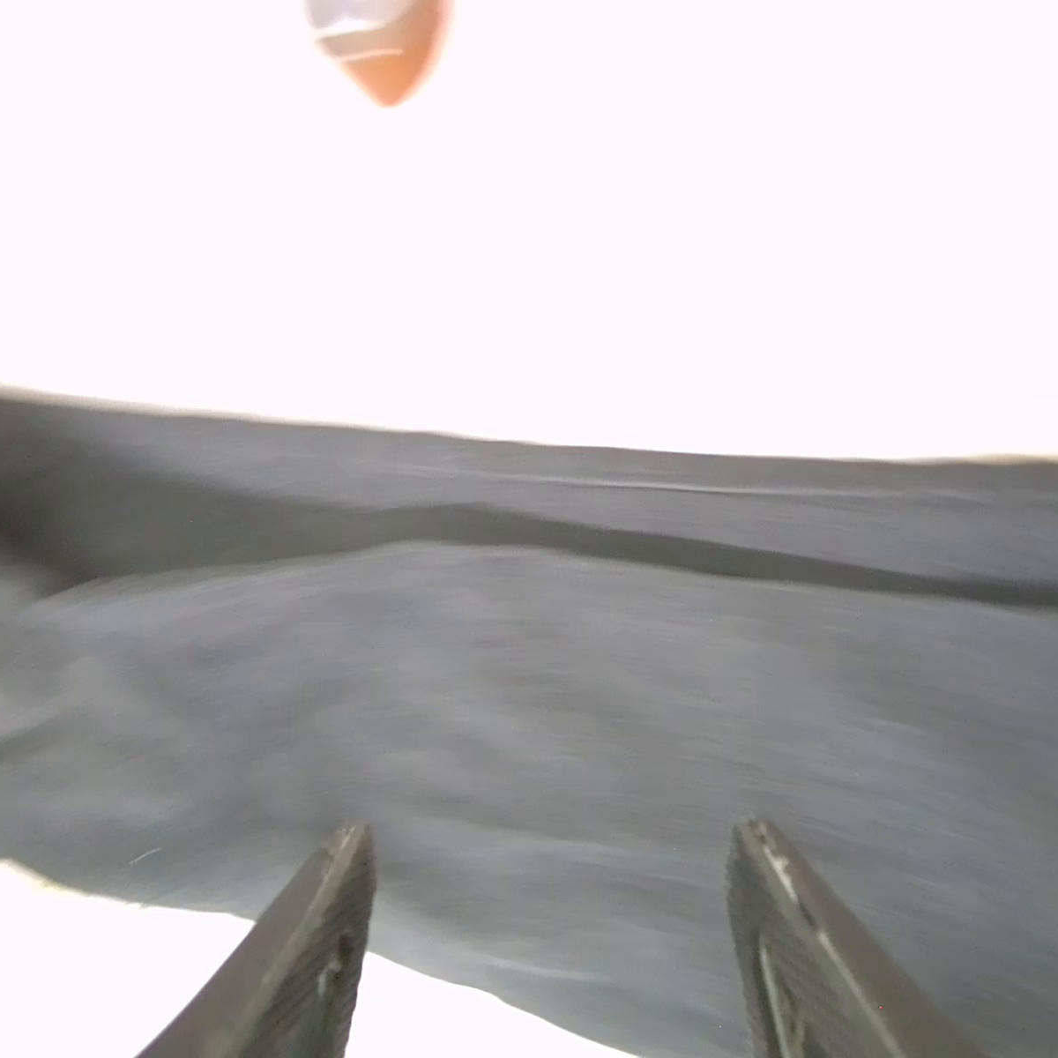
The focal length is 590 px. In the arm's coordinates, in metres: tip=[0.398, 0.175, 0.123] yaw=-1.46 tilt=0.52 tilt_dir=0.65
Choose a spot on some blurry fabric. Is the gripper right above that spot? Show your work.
Blurry fabric: at (622, 686)
Spot straight below the gripper: (637, 679)
Error right in the image ≈ -0.005 m
Error up in the image ≈ -0.002 m
Image right, in the arm's axes = (cos(yaw), sin(yaw)) = (cos(-1.46), sin(-1.46)) = (0.111, -0.994)
Image up, in the arm's axes = (-sin(yaw), cos(yaw)) = (0.994, 0.111)
Move = error right * image right + error up * image up = -0.005 * (0.111, -0.994) + (-0.002) * (0.994, 0.111) = (-0.003, 0.005) m
Target = tip + move = (0.398, 0.175) + (-0.003, 0.005) = (0.395, 0.180) m
Length of the move = sqrt((-0.003)^2 + 0.005^2) = 0.006 m
Lined up (within 0.02 m)? 0.006 < 0.02, so yes
